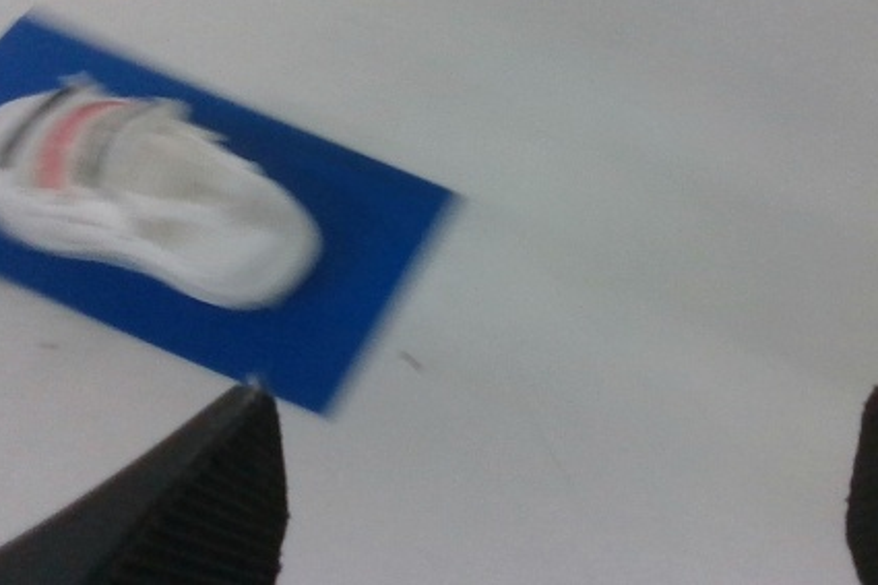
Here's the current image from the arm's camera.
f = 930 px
Input: hmm, the shoe... left of my hand or right?
A: right B: left
Output: B
